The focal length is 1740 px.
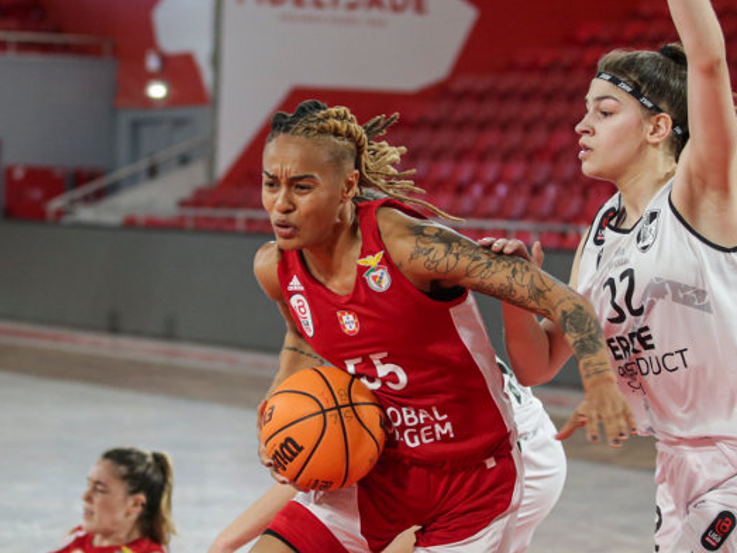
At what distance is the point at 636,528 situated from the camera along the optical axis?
8.18 metres

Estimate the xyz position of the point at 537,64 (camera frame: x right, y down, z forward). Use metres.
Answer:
(2.01, -2.52, 20.83)

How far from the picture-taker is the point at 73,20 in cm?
2722

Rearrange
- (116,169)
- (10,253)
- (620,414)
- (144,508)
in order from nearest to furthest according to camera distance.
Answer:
(620,414) → (144,508) → (10,253) → (116,169)

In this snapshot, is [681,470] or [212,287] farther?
[212,287]

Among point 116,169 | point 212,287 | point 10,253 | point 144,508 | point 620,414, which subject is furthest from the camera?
point 116,169

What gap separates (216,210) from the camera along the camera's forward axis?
61.8 ft

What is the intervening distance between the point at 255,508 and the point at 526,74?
55.1ft

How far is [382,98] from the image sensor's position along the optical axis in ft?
71.1

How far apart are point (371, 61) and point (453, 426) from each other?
58.8ft

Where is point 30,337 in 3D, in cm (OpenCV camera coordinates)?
(-370, 67, 1896)

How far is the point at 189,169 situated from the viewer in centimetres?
2331

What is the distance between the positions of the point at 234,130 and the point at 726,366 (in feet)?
59.1

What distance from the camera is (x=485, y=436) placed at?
387cm

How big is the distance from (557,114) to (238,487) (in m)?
10.7

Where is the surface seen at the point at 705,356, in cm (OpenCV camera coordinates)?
(69, 16, 359)

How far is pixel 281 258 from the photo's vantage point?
401 centimetres

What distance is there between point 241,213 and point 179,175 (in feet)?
19.3

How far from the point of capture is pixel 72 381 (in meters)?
14.3

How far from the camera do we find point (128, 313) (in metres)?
19.4

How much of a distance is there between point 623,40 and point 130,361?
7124 millimetres

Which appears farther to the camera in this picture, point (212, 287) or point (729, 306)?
point (212, 287)

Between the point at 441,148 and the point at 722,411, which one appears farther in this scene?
the point at 441,148
